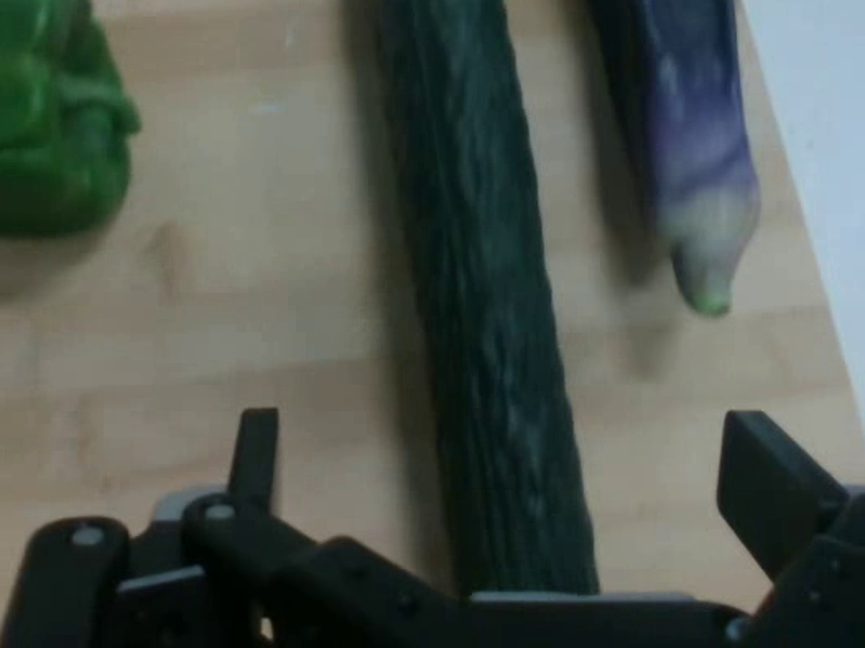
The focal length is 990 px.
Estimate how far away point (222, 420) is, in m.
0.279
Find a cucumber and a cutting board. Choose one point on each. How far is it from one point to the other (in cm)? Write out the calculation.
Cucumber: pixel (513, 495), depth ≈ 24.3 cm
Cutting board: pixel (13, 385), depth ≈ 28.4 cm
Offset across the image ≈ 13.7 cm
Depth offset = 28.4 − 24.3 = 4.1 cm
Straight-line distance = √(offset across the image² + depth offset²) = √(13.7² + 4.1²) = 14.3 cm
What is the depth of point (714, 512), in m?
0.268
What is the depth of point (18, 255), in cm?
29.6
